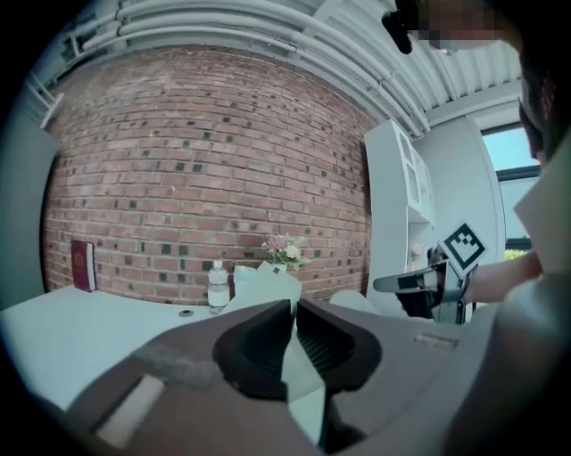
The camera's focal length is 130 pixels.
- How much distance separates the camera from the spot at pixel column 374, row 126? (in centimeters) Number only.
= 106.7
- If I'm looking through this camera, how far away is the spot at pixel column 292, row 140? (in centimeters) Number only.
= 66.8
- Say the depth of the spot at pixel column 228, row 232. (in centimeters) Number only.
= 53.9
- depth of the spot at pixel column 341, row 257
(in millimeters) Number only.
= 783
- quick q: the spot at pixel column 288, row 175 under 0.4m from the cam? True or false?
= False.
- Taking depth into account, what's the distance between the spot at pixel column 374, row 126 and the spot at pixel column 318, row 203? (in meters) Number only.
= 1.256
